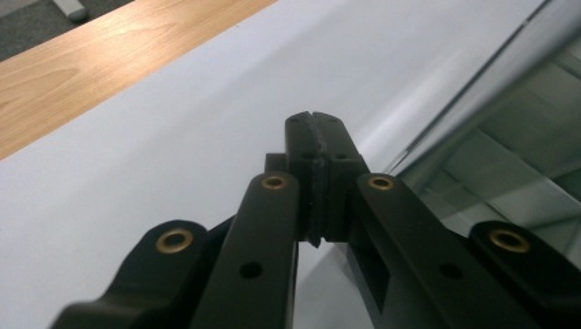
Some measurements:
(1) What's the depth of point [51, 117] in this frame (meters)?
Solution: That's 0.209 meters.
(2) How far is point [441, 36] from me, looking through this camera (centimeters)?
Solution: It's 24.7 centimeters away.
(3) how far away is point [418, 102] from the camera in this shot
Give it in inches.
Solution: Somewhere near 8.4 inches.
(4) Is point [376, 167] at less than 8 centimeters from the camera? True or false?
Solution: False
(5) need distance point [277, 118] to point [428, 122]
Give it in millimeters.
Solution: About 104 millimeters, straight-line.
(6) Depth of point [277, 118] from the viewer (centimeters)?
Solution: 20.0 centimeters.
